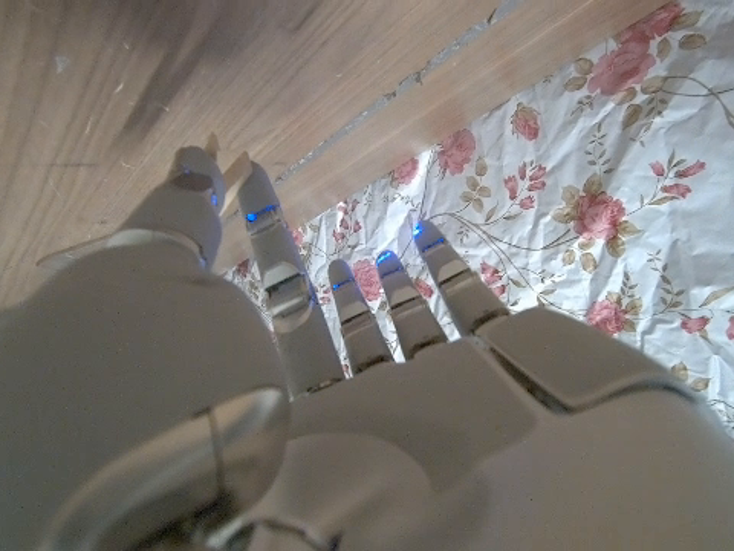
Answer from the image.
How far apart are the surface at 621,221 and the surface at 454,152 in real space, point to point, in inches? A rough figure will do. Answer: ~9 inches.
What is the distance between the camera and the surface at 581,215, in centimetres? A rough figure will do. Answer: ~44 centimetres.
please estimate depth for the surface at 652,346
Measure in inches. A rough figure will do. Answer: ~17 inches.
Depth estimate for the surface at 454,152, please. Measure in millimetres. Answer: ~522 millimetres.
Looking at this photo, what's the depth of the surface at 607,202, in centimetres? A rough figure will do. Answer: ~42 centimetres.
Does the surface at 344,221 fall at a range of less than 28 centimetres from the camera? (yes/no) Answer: No.
